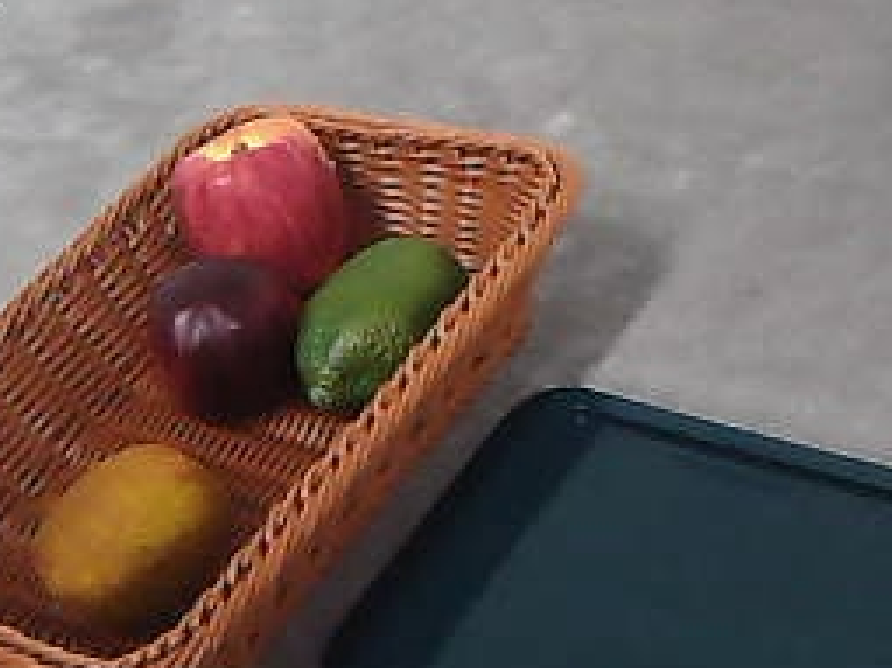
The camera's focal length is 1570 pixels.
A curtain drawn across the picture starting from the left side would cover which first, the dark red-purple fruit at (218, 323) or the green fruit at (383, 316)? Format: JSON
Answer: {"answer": "the dark red-purple fruit"}
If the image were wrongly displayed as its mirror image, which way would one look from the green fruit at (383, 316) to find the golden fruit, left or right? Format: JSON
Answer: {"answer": "right"}
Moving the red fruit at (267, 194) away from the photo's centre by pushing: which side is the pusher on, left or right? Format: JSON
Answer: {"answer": "right"}
